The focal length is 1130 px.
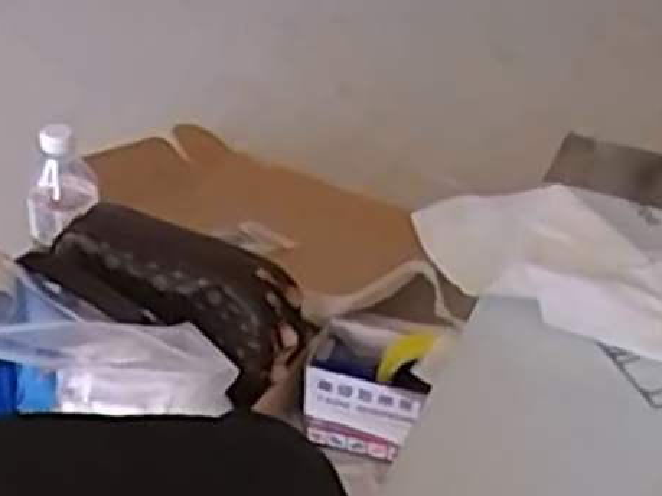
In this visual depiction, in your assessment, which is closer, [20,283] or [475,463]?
[475,463]

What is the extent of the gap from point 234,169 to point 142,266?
0.42m

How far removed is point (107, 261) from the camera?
1.06 m

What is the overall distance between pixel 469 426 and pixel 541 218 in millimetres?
114

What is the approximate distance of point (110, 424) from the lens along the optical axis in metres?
0.44

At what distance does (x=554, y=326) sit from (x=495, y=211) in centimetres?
8.2

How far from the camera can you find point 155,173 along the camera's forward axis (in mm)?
1441

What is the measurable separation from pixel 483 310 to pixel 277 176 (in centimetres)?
92.7

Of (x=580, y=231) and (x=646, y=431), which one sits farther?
(x=580, y=231)

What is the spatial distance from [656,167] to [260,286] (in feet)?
1.51

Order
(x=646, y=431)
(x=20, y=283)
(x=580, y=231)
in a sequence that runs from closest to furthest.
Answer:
(x=646, y=431) → (x=580, y=231) → (x=20, y=283)

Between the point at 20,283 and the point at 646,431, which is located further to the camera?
the point at 20,283

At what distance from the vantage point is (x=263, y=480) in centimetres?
45.1

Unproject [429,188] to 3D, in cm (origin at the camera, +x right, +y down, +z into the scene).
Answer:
(15.1, -9.1, 174.3)

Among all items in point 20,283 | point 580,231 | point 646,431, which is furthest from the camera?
point 20,283

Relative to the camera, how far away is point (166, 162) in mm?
1444

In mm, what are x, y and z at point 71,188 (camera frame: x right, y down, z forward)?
(-263, -60, 1167)

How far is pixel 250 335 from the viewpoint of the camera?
1.02 m

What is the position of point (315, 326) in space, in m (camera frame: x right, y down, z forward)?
(-0.015, 0.075, 1.085)

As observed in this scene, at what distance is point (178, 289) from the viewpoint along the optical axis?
1037 mm

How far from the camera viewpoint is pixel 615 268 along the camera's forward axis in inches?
21.62

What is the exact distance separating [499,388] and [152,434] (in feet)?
0.65

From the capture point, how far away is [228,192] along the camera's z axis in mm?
1431
